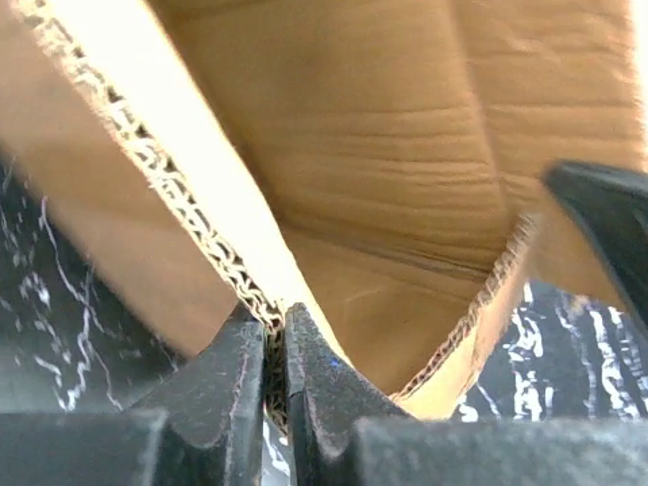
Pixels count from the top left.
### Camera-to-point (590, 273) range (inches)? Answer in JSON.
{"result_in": 10.6}

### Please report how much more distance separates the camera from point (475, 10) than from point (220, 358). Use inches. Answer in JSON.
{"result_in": 4.8}

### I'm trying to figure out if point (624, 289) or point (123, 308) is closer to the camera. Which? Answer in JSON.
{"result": "point (624, 289)"}

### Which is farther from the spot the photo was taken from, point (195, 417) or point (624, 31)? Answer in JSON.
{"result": "point (624, 31)"}

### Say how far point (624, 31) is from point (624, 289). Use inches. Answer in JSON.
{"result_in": 4.0}

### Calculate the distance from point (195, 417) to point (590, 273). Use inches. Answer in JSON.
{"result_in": 9.3}

